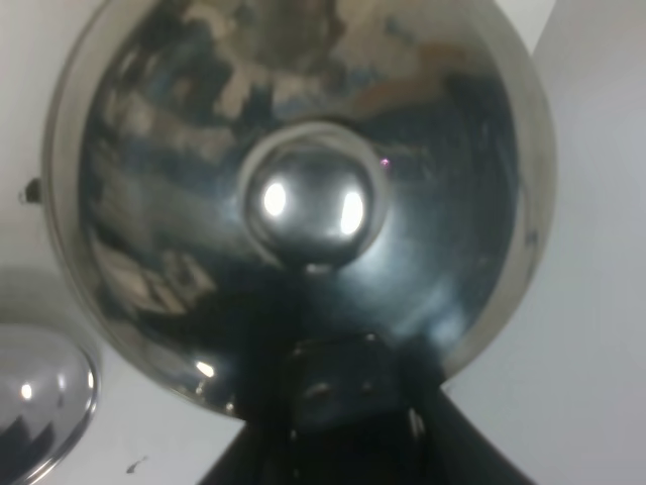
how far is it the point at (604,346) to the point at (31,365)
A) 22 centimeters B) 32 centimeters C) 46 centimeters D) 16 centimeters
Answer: B) 32 centimeters
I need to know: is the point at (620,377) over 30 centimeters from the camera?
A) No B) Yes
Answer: B) Yes
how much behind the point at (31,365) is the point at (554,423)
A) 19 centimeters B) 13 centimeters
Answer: A) 19 centimeters
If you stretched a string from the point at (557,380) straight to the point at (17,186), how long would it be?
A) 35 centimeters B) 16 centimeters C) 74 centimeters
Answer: A) 35 centimeters
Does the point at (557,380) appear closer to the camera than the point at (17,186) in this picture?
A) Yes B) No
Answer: B) No
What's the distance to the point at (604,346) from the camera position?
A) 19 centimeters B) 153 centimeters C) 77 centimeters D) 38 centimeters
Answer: D) 38 centimeters
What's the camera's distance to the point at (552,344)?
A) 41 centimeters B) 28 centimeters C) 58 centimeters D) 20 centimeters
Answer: A) 41 centimeters
